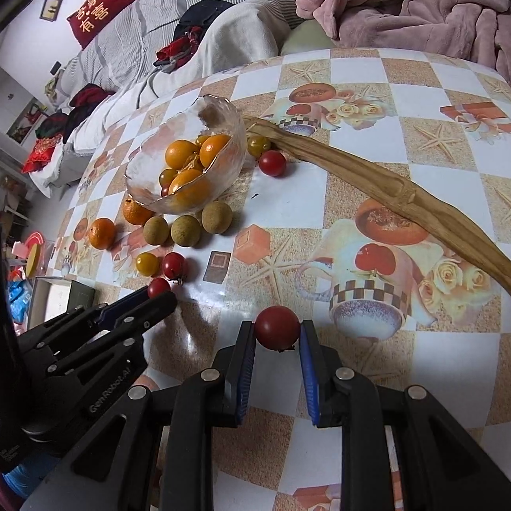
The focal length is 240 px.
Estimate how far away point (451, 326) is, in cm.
11.8
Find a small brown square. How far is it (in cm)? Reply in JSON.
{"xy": [249, 453], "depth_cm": 13.1}
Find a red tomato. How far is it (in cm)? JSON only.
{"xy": [278, 328], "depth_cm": 11.0}
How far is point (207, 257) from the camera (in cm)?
19.0
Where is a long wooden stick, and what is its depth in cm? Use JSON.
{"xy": [400, 194], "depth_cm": 14.4}
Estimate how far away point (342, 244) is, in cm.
15.7
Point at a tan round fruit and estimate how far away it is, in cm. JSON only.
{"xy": [217, 218], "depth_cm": 17.5}
